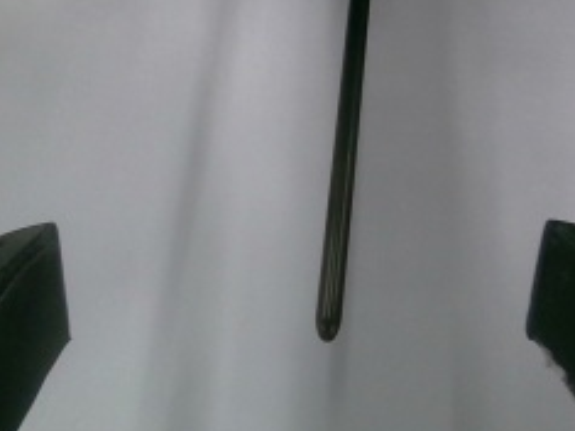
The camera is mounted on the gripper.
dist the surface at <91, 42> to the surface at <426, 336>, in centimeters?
16.8 centimeters.
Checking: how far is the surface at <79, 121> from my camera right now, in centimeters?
19.2 centimeters.
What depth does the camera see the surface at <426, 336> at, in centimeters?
19.2 centimeters.
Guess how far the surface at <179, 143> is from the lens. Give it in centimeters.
19.6 centimeters.
